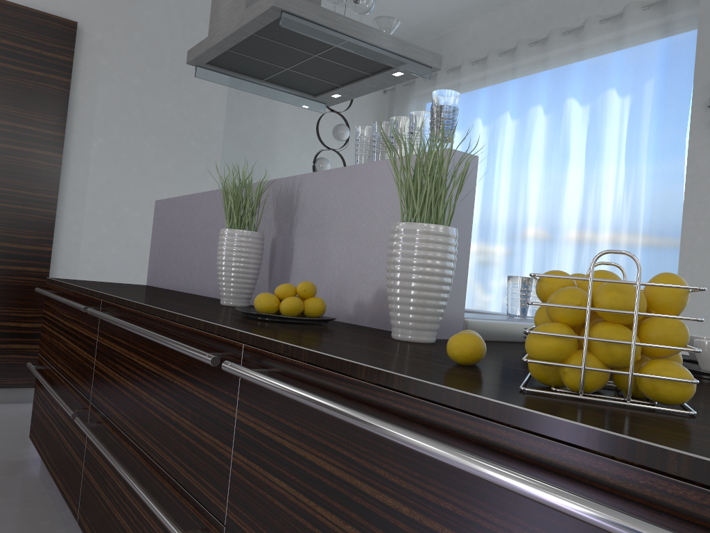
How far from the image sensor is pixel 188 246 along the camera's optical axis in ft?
9.06

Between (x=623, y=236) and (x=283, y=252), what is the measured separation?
302cm

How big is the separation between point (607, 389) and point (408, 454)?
287 mm

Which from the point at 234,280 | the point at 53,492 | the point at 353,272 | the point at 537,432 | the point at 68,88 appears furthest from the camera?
the point at 68,88

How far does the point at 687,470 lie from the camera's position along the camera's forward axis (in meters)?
0.48

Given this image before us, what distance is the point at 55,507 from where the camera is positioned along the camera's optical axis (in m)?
2.36

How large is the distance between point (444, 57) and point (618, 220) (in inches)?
105

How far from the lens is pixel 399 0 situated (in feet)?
17.8

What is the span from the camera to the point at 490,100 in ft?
17.5

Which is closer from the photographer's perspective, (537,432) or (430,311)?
(537,432)

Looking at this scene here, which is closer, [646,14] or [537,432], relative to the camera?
[537,432]

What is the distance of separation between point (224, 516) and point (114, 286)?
5.50 feet

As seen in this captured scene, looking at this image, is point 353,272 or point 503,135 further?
point 503,135

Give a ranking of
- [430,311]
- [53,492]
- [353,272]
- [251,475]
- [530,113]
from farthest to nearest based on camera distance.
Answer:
[530,113] → [53,492] → [353,272] → [430,311] → [251,475]

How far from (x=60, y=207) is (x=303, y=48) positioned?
85.3 inches

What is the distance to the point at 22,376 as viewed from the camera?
391 cm

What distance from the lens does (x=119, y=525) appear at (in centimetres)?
166

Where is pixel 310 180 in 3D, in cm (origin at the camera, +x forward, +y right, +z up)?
(194, -14, 27)

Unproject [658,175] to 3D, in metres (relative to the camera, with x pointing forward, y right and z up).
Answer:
(4.05, 2.00, 0.60)

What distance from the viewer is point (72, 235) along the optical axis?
162 inches

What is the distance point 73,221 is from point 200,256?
1.93 meters

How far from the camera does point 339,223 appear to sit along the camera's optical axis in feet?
5.85

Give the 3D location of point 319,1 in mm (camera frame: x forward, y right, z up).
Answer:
(2883, -164, 1240)
